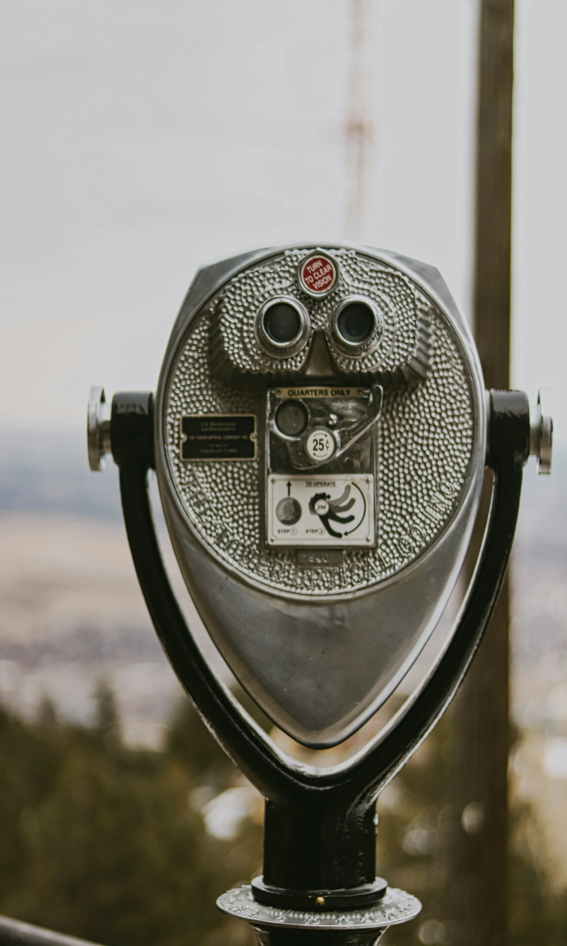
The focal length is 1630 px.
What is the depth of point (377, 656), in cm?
148.9
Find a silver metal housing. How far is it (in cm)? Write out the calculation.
Position in the image: (420, 501)
Opposite edges: (306, 743), (355, 248)
Size in the image = √((355 - 306)² + (743 - 248)²) = 497 px
Real size ≈ 46.1 cm
Depth = focal length × real size / size in the image = 1630 × 46.1 / 497 = 151.2 cm
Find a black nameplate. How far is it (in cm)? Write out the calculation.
Position in the image: (218, 437)
Opposite edges: (182, 437), (255, 436)
Size in the image = √((255 - 182)² + (437 - 436)²) = 73 px
Real size ≈ 6.9 cm
Depth = focal length × real size / size in the image = 1630 × 6.9 / 73 = 154.1 cm
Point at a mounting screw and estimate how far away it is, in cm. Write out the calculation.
Position in the image: (542, 431)
Opposite edges: (542, 388), (542, 473)
Size in the image = 473 - 388 = 85 px
Real size ≈ 8.1 cm
Depth = focal length × real size / size in the image = 1630 × 8.1 / 85 = 155.3 cm
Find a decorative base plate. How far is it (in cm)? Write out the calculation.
Position in the image: (320, 919)
Opposite edges: (216, 904), (417, 914)
Size in the image = √((417 - 216)² + (914 - 904)²) = 201 px
Real size ≈ 18.2 cm
Depth = focal length × real size / size in the image = 1630 × 18.2 / 201 = 147.6 cm
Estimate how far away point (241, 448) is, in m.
1.523
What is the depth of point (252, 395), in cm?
154.1
